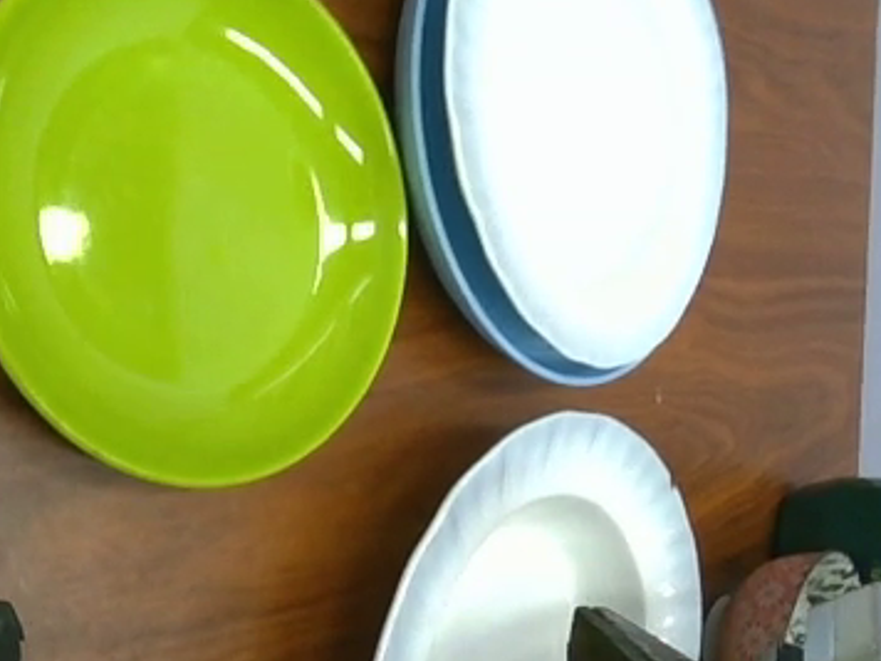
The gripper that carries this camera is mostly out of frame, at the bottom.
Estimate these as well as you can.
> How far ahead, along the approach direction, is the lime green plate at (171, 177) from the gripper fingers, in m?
Around 0.158 meters forward.
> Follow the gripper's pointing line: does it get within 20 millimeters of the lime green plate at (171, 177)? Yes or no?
no
